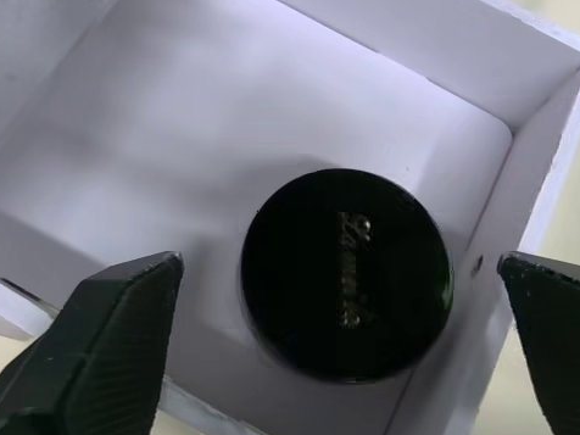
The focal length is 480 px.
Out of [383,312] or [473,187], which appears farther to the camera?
[473,187]

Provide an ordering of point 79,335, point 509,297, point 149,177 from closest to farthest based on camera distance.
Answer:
point 79,335 → point 509,297 → point 149,177

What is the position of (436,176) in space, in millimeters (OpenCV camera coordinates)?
(48, -14, 158)

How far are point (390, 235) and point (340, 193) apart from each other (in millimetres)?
15

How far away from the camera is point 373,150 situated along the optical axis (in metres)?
0.16

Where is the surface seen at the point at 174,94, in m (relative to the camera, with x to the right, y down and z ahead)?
(-0.037, -0.040, 0.158)

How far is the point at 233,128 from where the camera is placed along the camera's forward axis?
0.512 ft

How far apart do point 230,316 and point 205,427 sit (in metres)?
0.04

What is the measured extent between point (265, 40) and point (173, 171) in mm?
58

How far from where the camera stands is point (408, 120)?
0.538ft

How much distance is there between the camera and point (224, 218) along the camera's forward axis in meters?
0.14

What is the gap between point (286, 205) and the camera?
0.11m

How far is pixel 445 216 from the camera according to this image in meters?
0.15

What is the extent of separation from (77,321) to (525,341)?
7.9 cm

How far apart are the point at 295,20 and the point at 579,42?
91mm

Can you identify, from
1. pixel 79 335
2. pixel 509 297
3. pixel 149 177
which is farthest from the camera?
pixel 149 177

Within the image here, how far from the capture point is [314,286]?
0.342 ft

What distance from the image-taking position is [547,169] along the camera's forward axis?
117 mm

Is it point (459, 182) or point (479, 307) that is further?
point (459, 182)

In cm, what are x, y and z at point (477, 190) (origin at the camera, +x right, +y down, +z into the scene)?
(6.1, -0.9, 15.7)

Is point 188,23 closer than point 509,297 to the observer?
No

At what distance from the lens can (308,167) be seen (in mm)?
153

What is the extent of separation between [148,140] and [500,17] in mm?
111
